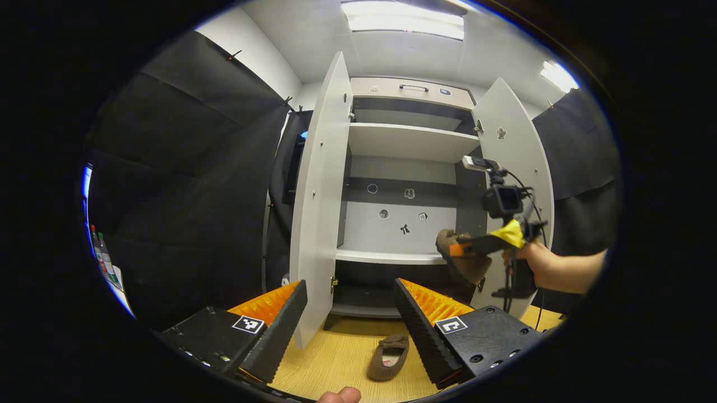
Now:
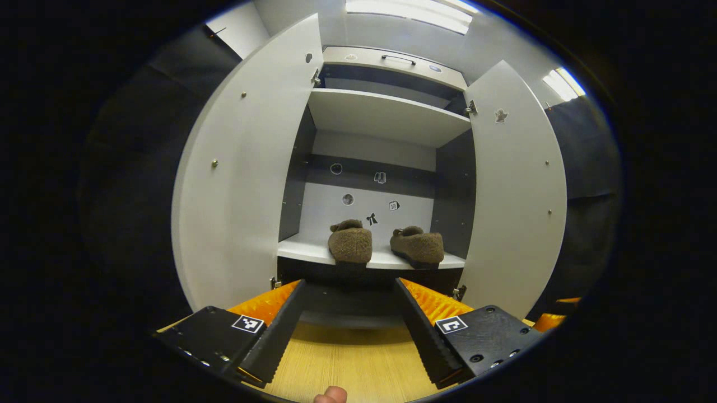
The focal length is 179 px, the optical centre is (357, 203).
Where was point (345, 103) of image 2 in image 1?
[376, 134]
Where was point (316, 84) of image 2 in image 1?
[351, 118]
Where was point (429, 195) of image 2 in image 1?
[452, 205]
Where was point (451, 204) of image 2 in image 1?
[470, 211]
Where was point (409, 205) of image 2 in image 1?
[436, 215]
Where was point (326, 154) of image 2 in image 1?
[362, 176]
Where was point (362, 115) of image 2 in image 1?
[390, 142]
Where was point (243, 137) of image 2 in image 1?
[321, 174]
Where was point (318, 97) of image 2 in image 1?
[354, 130]
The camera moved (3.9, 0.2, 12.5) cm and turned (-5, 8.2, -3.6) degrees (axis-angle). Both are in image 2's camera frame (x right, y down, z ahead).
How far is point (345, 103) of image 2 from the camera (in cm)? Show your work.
In image 1: (376, 134)
Lens distortion: too large to triangulate
Depth by eye ≈ 45.0 cm
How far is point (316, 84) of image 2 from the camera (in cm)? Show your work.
In image 1: (351, 118)
Lens distortion: too large to triangulate
Depth by eye ≈ 42.2 cm
